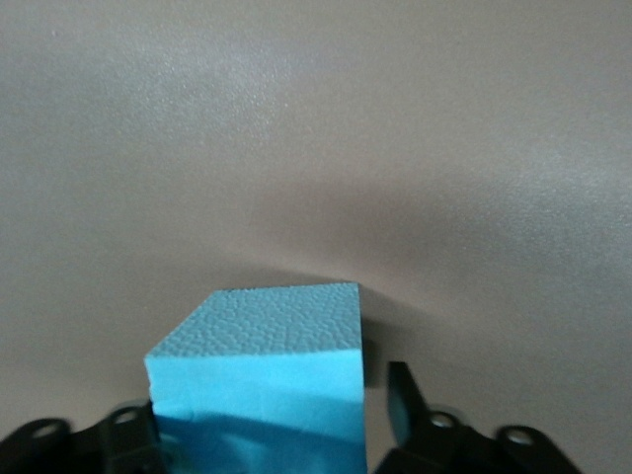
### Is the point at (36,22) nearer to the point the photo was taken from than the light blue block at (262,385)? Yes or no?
No.

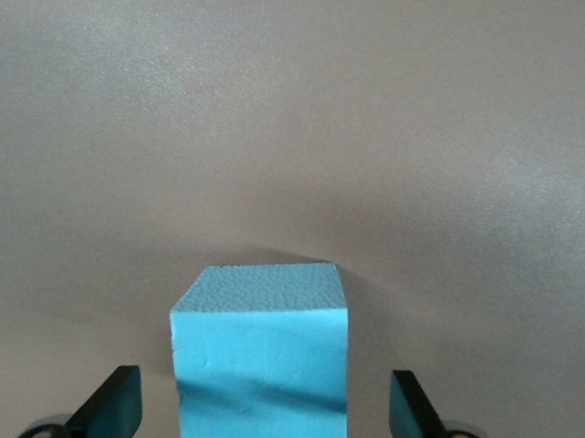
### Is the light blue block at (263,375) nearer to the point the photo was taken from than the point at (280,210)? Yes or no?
Yes.

